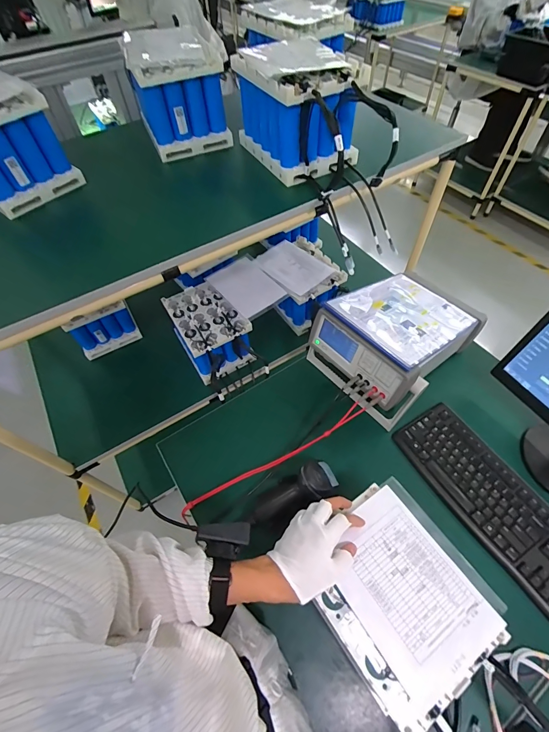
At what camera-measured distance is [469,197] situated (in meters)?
2.214

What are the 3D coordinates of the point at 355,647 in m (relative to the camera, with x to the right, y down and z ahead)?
(0.105, 0.362, 0.435)

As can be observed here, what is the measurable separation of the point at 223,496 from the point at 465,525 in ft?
1.519

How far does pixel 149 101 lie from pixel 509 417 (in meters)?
1.026

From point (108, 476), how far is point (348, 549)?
116.8cm

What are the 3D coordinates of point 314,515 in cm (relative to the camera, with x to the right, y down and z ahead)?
(5.7, 21.5, 48.5)

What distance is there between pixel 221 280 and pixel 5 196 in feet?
1.679

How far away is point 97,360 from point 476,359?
3.522 ft

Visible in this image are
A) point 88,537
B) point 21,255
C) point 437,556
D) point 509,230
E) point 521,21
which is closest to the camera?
point 88,537

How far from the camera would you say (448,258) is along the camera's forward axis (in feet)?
7.203

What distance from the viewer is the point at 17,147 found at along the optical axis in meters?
0.626

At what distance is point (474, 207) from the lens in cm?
223.1

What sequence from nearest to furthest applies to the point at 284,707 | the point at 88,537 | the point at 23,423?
the point at 88,537, the point at 284,707, the point at 23,423

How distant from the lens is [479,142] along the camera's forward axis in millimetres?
2161

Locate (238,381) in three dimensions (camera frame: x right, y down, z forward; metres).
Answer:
(-0.108, 0.045, 1.008)

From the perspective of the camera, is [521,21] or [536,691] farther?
[521,21]

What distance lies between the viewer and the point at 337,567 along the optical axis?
17.52 inches

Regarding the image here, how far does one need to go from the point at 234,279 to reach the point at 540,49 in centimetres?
192.8

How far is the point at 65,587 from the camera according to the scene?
0.884ft

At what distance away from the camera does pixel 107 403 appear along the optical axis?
1.187m

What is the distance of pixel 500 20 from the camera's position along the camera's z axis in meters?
1.822

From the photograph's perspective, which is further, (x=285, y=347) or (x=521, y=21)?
(x=521, y=21)

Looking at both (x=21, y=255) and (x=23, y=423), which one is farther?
(x=23, y=423)
